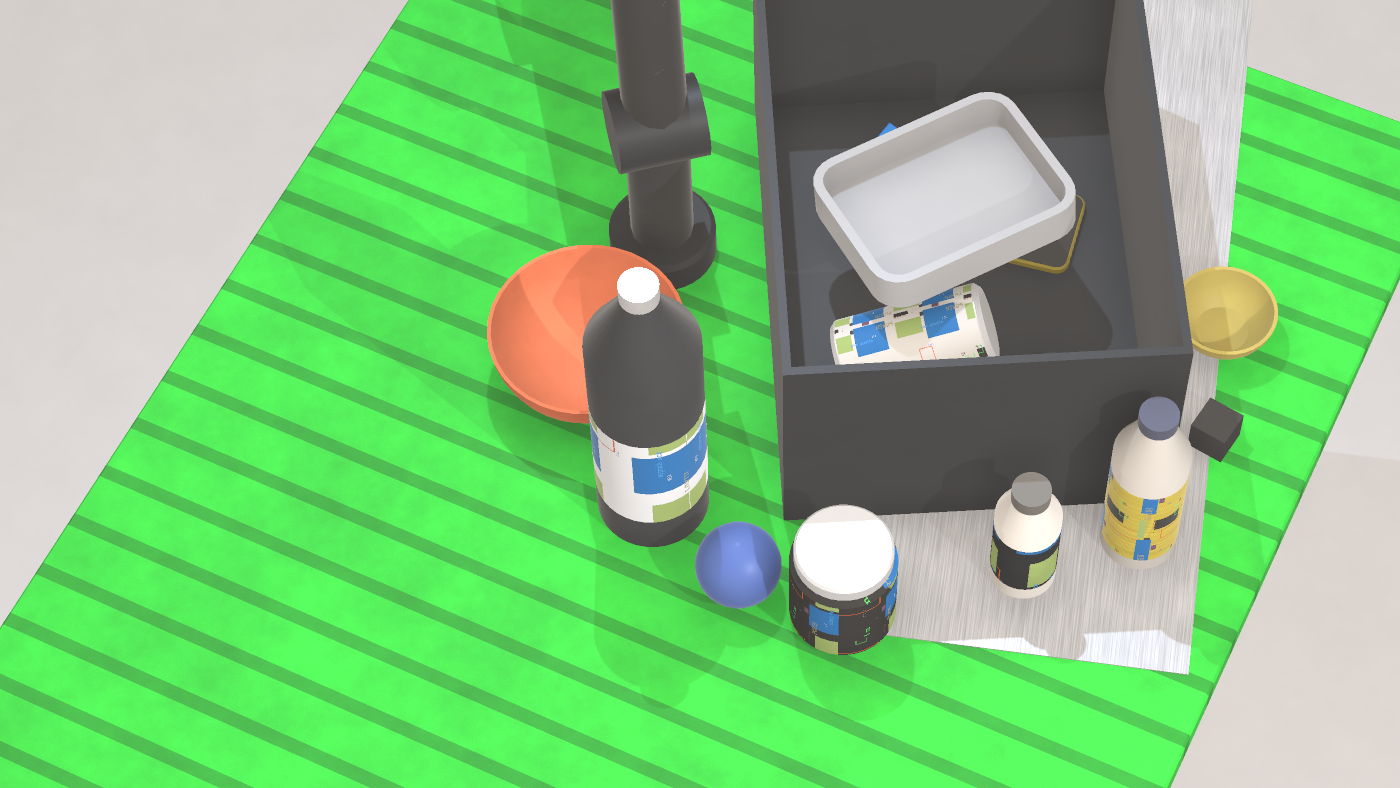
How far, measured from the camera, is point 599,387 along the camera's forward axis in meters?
2.54

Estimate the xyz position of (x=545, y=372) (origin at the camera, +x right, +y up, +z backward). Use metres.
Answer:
(-0.124, 0.017, -2.802)

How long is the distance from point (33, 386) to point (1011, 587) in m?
1.33

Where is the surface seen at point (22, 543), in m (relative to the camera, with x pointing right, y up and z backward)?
(-0.683, -0.151, -3.521)

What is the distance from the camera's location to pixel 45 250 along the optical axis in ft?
12.15

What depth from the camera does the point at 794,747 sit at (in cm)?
263.4

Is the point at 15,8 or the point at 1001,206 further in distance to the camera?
the point at 15,8

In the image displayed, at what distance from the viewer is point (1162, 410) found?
2.56m

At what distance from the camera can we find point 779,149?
9.546 ft

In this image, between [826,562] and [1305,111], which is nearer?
[826,562]

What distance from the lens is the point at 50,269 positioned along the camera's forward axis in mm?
3690

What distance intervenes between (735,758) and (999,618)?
0.768 ft

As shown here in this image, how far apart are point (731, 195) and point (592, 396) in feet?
1.24

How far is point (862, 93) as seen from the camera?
2921 millimetres

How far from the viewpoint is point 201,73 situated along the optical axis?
381.6cm

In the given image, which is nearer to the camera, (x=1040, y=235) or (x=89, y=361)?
(x=1040, y=235)

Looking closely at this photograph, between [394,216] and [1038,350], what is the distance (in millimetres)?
543
